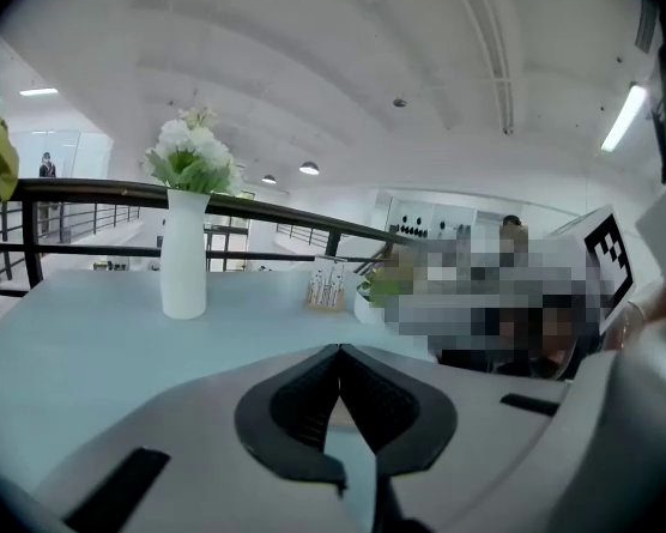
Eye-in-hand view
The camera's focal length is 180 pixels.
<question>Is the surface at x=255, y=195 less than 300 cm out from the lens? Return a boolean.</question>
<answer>false</answer>
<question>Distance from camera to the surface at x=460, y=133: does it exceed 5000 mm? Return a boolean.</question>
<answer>false</answer>
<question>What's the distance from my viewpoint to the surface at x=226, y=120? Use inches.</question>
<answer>118.3 in</answer>
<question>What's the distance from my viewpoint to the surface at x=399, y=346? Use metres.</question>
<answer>0.370 m</answer>
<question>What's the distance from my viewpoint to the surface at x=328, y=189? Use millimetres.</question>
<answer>5131 mm</answer>
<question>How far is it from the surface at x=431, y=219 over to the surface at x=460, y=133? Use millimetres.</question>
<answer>2148 mm</answer>
